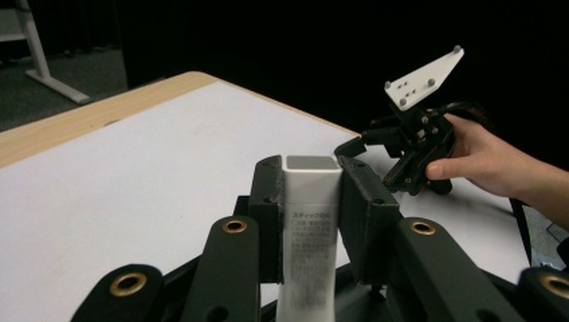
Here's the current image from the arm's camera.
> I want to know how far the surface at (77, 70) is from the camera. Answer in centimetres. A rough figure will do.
182
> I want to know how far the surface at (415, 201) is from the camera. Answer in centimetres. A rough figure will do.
36
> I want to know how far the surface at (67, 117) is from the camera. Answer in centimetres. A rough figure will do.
40
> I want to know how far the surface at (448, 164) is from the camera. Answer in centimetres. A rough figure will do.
30
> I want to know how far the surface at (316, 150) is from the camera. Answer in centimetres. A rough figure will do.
41
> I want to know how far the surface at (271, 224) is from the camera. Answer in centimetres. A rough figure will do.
8
